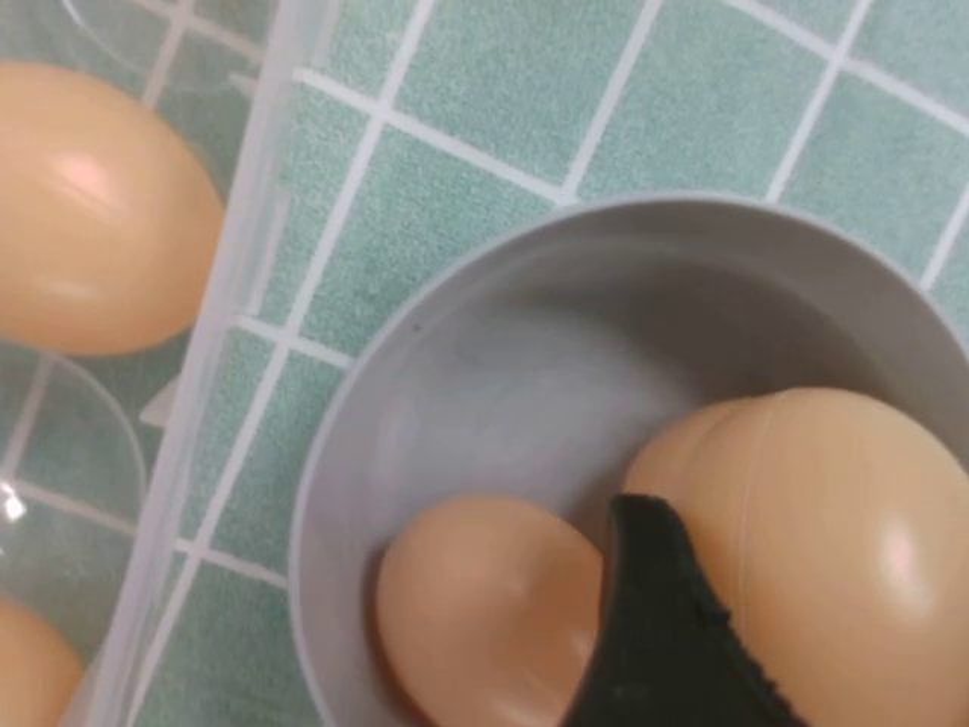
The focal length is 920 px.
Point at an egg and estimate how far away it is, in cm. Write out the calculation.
Position in the image: (109, 203)
Edges: (111, 87), (111, 353)
Span in the image = 353 - 87 = 266 px
Actual span: about 4.3 cm
Depth = focal length * actual span / span in the image = 920 * 4.3 / 266 = 14.9 cm
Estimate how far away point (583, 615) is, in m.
0.160
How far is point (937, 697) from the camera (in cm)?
11.3
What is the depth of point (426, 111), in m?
0.180
